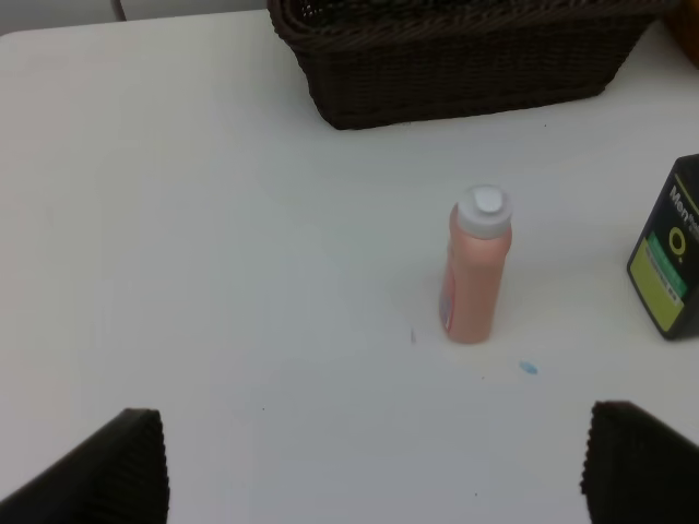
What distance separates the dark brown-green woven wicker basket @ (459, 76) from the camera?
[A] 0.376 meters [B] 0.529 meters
[B] 0.529 meters
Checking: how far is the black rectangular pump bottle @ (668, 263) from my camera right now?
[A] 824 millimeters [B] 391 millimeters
[B] 391 millimeters
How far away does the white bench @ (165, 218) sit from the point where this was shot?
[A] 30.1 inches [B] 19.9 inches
[B] 19.9 inches
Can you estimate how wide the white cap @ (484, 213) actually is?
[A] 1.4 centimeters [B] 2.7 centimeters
[B] 2.7 centimeters
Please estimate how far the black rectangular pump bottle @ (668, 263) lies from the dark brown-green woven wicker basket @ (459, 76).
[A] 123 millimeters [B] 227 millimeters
[B] 227 millimeters
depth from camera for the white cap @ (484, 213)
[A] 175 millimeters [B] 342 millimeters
[B] 342 millimeters
